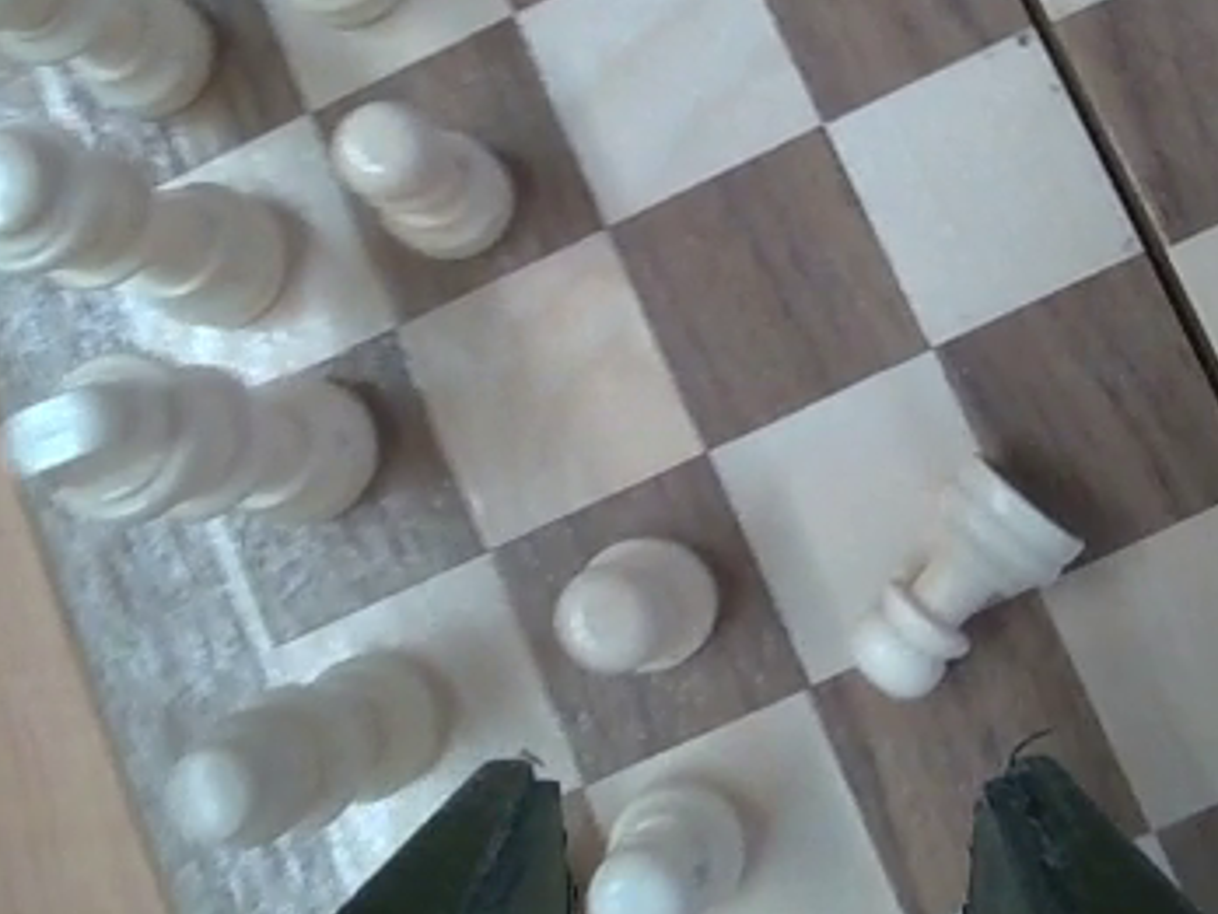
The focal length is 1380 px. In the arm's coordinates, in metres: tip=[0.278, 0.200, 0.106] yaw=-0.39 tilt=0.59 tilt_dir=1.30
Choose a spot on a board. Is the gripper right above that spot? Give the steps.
Board: pixel (824, 250)
Going straight down, the gripper lands at: (813, 709)
Gap right in the picture ≈ 0.001 m
Gap up in the picture ≈ 0.055 m
Picture right, in the arm's axes = (cos(yaw), sin(yaw)) = (cos(-0.39), sin(-0.39)) = (0.925, -0.380)
Picture up, in the arm's axes = (-sin(yaw), cos(yaw)) = (0.380, 0.925)
Move = gap right × picture right + gap up × picture up = 0.001 × (0.925, -0.380) + 0.055 × (0.380, 0.925) = (0.022, 0.050) m
Goal = tip + move = (0.278, 0.200) + (0.022, 0.050) = (0.300, 0.250) m
Length of the move = √(0.022² + 0.050²) = 0.055 m
Lined up (within 0.02 m)? 0.055 ≥ 0.02, so no
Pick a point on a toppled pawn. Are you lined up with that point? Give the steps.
Toppled pawn: pixel (995, 548)
Going straight down, the gripper lands at: (813, 709)
Gap right in the picture ≈ 0.021 m
Gap up in the picture ≈ 0.020 m
Picture right, in the arm's axes = (cos(yaw), sin(yaw)) = (cos(-0.39), sin(-0.39)) = (0.925, -0.380)
Picture up, in the arm's axes = (-sin(yaw), cos(yaw)) = (0.380, 0.925)
Move = gap right × picture right + gap up × picture up = 0.021 × (0.925, -0.380) + 0.020 × (0.380, 0.925) = (0.027, 0.011) m
Goal = tip + move = (0.278, 0.200) + (0.027, 0.011) = (0.305, 0.211) m
Length of the move = √(0.027² + 0.011²) = 0.029 m
Lined up (within 0.02 m)? 0.029 ≥ 0.02, so no
